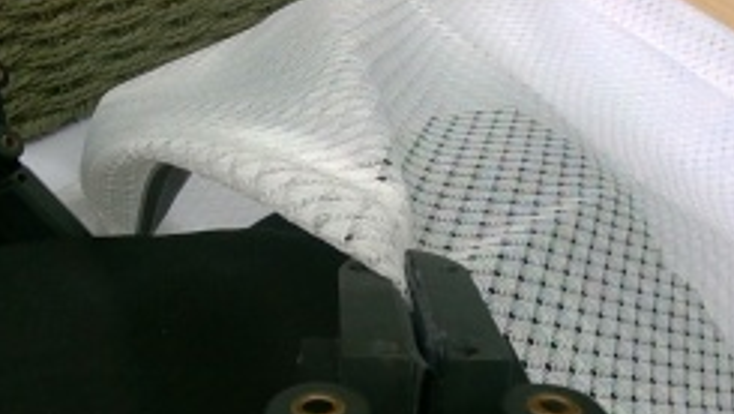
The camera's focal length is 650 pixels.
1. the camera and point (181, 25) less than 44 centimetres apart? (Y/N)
Y
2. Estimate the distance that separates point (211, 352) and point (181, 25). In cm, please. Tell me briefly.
The segment joining point (211, 352) and point (181, 25) has a length of 20.4 centimetres.
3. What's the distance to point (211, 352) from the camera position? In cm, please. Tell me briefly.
The z-distance from the camera to point (211, 352) is 16.1 centimetres.
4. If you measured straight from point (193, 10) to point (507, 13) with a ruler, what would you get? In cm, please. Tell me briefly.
The distance separating point (193, 10) and point (507, 13) is roughly 17.7 centimetres.
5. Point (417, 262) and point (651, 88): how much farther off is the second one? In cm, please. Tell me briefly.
The extra depth of point (651, 88) over point (417, 262) is 23.2 centimetres.
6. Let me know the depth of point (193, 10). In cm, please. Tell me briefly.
Measured from the camera, point (193, 10) is 31.5 centimetres away.
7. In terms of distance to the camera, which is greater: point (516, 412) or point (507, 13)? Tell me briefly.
Checking point (516, 412) against point (507, 13), the farther from the camera turns out to be point (507, 13).
